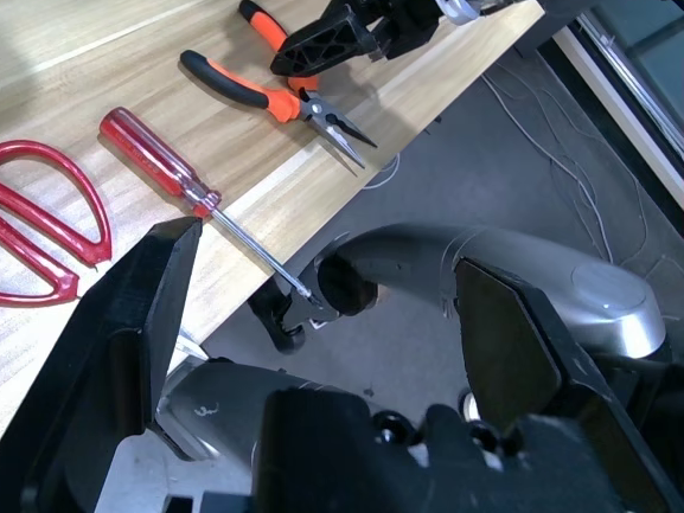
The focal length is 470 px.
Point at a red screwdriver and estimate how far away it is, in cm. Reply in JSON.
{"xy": [121, 127], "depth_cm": 28.0}
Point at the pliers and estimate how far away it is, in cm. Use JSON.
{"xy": [302, 104], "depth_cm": 34.7}
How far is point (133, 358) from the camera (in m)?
0.081
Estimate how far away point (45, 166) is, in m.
0.272
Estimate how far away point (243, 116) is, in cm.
34.4
